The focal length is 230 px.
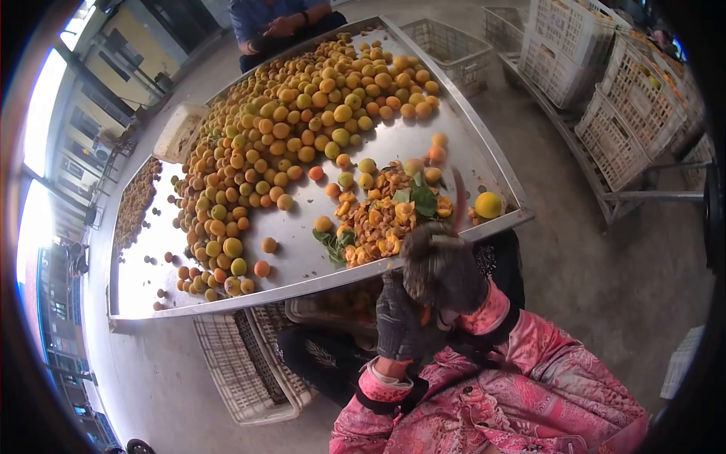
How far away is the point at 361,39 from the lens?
76.7 centimetres

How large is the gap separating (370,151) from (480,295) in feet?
1.43

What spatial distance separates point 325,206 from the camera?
0.53 m

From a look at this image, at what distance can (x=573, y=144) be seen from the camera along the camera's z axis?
0.61 m

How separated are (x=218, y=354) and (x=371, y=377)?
77.2cm

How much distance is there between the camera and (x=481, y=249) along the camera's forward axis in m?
0.41

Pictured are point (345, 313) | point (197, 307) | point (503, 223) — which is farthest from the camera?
point (345, 313)

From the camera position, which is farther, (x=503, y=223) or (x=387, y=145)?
(x=387, y=145)

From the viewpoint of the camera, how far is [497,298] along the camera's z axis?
243mm

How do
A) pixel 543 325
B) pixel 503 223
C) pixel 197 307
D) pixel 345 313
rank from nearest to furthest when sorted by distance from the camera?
pixel 543 325 → pixel 503 223 → pixel 197 307 → pixel 345 313

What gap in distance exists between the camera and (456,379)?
30.7cm

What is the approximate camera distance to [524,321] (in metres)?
0.23

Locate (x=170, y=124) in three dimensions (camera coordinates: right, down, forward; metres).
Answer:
(-0.969, -0.448, 0.761)

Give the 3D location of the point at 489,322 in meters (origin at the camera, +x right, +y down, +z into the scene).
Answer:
(0.152, 0.133, 0.240)

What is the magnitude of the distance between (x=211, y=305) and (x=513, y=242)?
0.70 m

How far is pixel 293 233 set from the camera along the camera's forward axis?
530 millimetres

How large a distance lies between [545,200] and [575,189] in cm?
15.9

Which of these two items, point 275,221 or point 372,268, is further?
point 275,221

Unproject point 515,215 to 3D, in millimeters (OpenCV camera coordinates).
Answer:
(272, -1, 368)

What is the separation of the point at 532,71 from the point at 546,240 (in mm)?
745

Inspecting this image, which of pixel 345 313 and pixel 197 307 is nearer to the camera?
pixel 197 307

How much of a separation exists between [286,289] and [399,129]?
0.46 metres

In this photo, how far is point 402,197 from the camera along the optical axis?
0.45m
